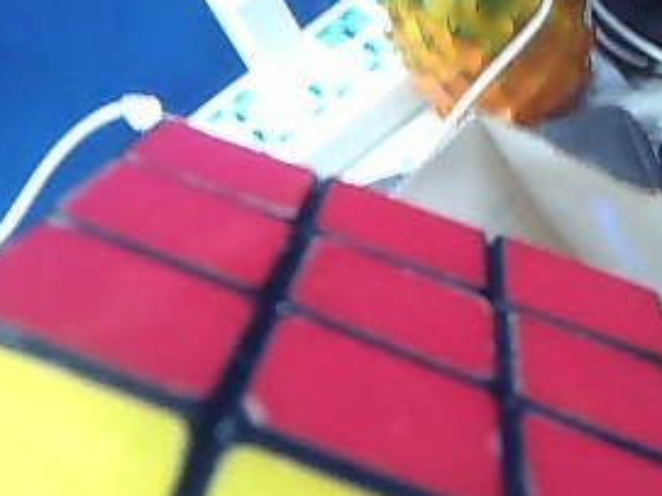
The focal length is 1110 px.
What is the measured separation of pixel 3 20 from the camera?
58.9cm

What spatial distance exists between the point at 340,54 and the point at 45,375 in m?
0.610

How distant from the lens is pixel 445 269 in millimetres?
105

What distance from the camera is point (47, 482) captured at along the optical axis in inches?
2.91

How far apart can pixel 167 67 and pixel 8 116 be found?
0.096 meters

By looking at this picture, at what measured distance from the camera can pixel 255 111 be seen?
65.2 cm

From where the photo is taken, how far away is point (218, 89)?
0.681 meters

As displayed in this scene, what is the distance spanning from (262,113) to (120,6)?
10.1 centimetres

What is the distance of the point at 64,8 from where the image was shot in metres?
0.603

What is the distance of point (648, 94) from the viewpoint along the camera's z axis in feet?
1.840

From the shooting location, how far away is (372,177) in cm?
63.2

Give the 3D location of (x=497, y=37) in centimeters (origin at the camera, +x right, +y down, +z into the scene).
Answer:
(8.0, -10.1, 52.8)

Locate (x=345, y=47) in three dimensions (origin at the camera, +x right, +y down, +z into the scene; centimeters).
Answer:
(0.9, -12.3, 67.2)

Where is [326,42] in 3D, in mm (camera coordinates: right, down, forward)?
(-3, -128, 685)

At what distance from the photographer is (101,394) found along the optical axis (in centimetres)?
7.1

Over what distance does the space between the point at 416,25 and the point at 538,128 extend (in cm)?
8.4

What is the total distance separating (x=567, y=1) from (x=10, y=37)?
29.4 cm
